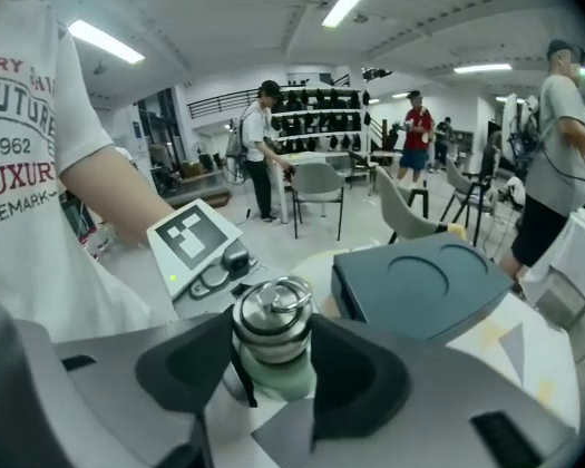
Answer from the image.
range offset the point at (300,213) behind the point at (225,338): 2.20 metres
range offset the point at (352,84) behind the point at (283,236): 1.14 metres
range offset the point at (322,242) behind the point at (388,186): 1.02 metres
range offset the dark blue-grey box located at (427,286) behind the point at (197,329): 0.10 metres
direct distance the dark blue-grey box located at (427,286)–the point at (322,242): 1.58 metres
